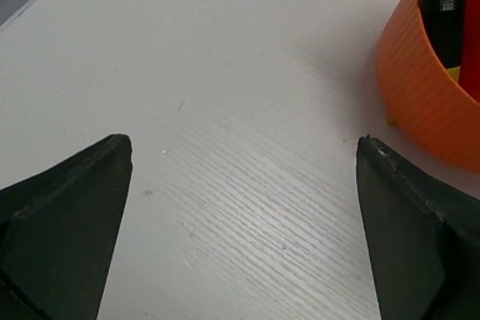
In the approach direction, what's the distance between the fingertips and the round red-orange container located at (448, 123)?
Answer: 9.0cm.
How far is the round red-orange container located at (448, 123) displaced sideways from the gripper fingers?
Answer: Right by 11.8cm.
